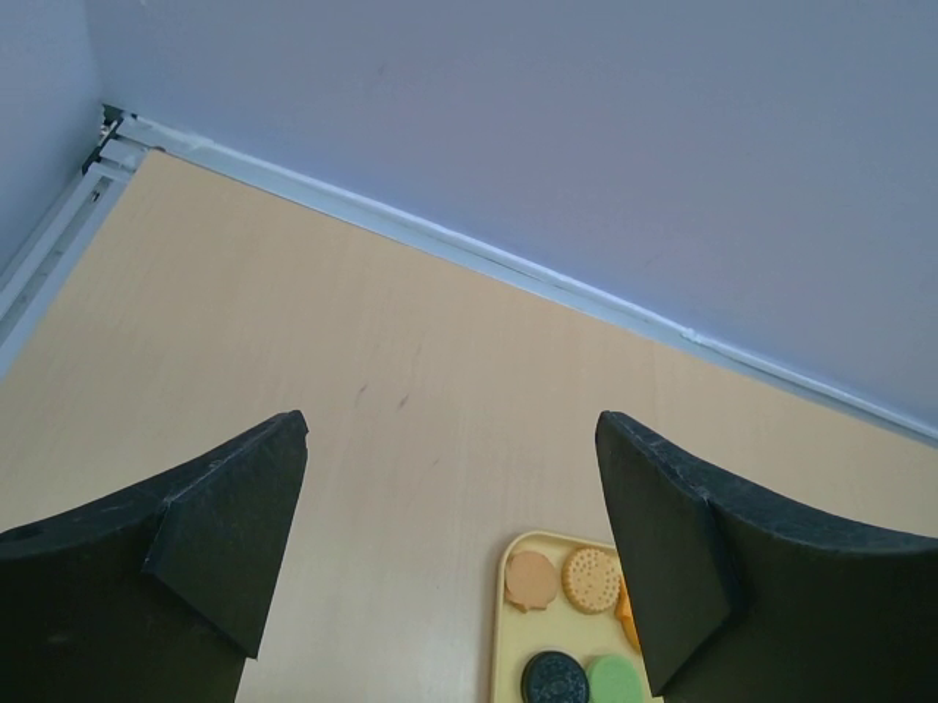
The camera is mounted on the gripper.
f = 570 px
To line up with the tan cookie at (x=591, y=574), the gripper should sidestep right.
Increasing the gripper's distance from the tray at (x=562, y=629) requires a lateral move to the left.
